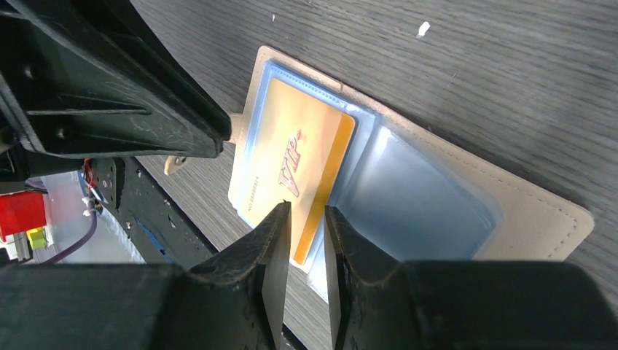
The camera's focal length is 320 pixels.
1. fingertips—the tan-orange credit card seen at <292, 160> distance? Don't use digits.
Three centimetres.
